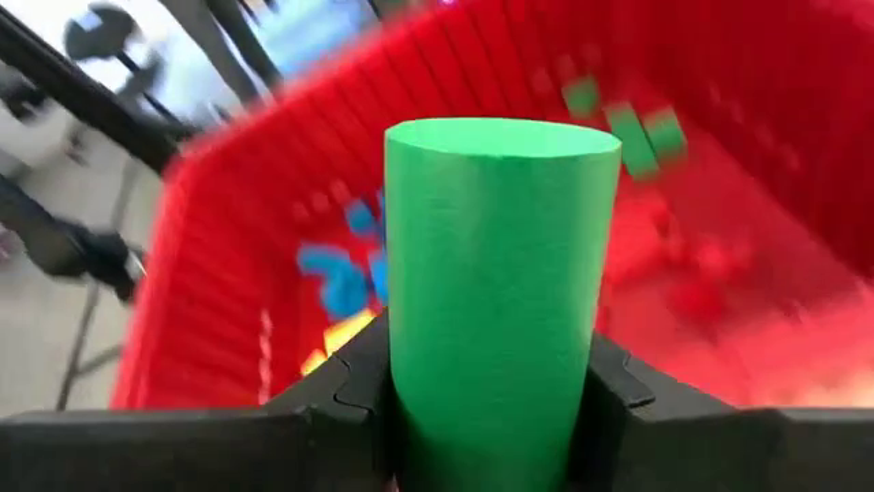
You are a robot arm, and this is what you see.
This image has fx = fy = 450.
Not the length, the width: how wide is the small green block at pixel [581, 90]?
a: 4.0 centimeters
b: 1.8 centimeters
a: 4.0 centimeters
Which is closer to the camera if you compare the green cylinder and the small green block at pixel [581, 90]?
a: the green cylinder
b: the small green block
a: the green cylinder
